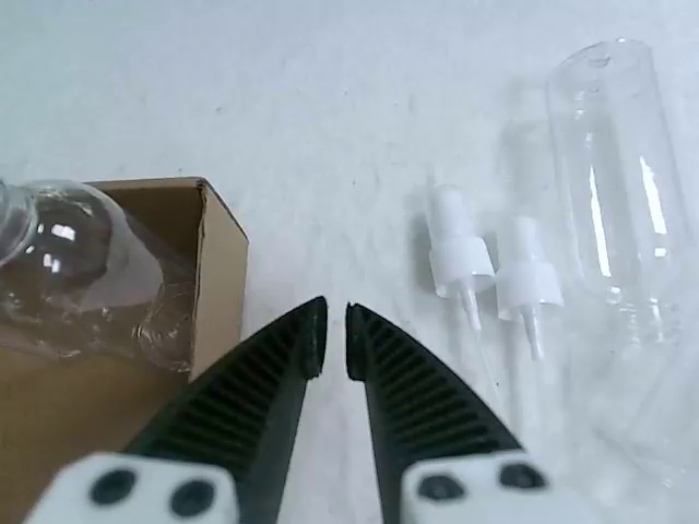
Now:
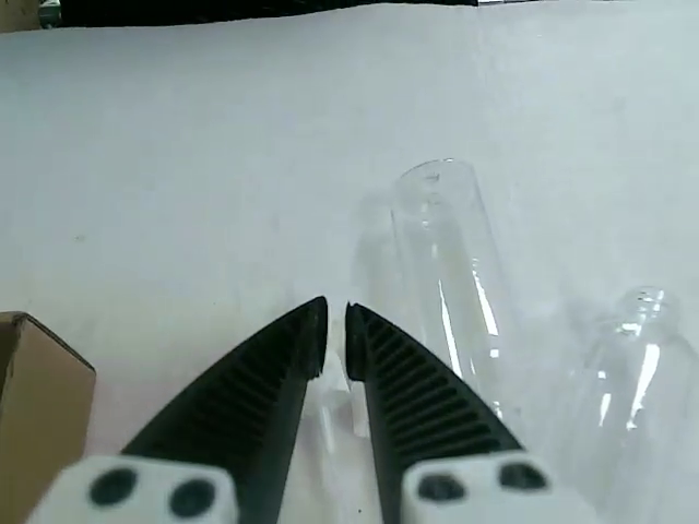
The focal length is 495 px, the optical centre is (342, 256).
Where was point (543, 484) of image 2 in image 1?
on the gripper
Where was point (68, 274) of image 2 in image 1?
[213, 145]
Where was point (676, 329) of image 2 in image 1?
out of view
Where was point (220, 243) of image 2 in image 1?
[357, 124]
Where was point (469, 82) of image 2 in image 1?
out of view
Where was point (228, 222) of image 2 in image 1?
[365, 101]
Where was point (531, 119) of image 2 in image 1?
out of view
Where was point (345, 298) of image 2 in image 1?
[486, 187]
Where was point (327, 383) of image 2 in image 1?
[467, 268]
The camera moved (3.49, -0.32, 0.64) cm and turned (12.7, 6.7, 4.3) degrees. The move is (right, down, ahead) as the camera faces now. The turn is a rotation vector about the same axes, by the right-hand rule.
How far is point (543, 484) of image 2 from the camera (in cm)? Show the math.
Match in image 1: it moves with the camera, so can't triangulate
Depth ≈ 7.6 cm
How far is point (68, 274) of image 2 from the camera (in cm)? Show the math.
Match in image 1: (213, 145)
Lens distortion: small
With the camera's turn undone = (213, 145) rotated by (-12.7, -6.7, -4.3) degrees = (148, 267)
Disparity in x = 148 - 68 = 80 px
Pixels from centre = 148 - 342 = -194 px
Depth = (focal length × move right - pixels from centre × move ahead) / disparity = (495 × 3.49 - (-194) × 0.64) / 80 = (1727.55 - (-124.16)) / 80 = 1851.71 / 80 = 23.1 cm
